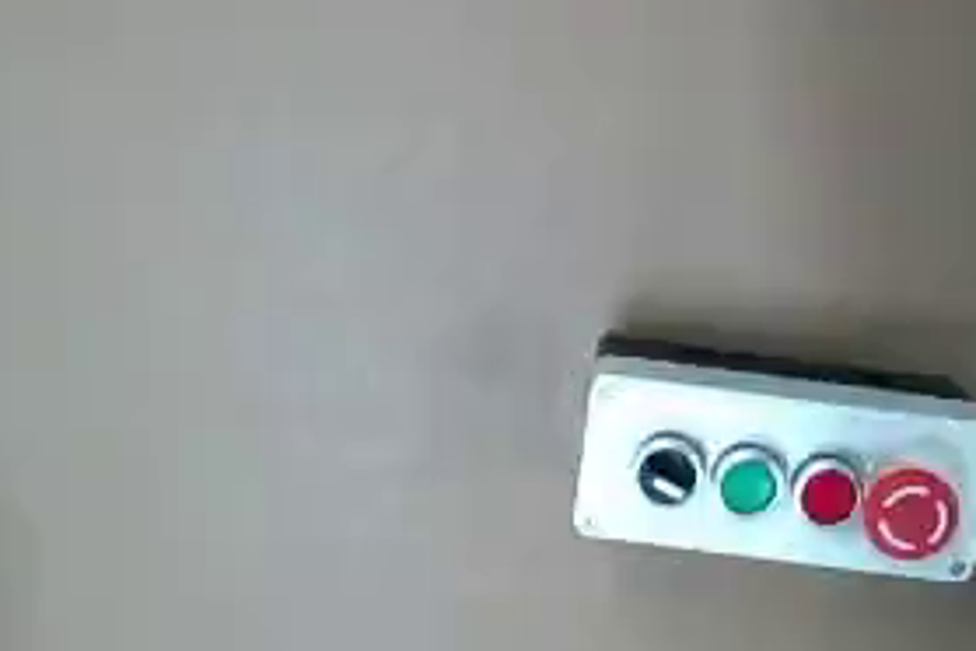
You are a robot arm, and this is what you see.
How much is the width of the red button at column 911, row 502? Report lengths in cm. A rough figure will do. 4
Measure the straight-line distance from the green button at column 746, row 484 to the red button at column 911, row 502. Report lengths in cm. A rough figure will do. 7
